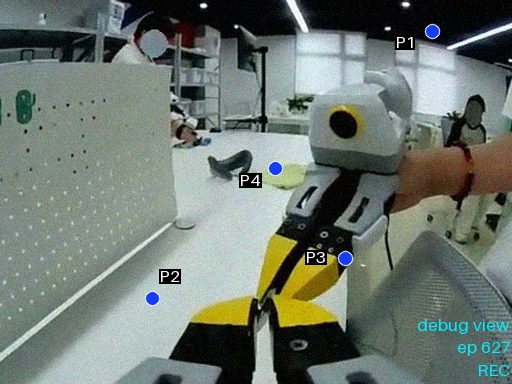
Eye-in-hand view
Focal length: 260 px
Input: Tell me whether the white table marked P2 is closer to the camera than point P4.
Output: Yes
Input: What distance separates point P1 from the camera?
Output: Looking through the camera, point P1 is about 382.6 centimetres away.
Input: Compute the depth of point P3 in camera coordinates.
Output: In this image, the depth of point P3 is roughly 15.6 centimetres.
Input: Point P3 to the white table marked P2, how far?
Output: The segment joining point P3 and the white table marked P2 has a length of 34.1 centimetres.
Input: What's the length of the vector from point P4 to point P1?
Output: The 3D distance between point P4 and point P1 comes to 574.7 centimetres.
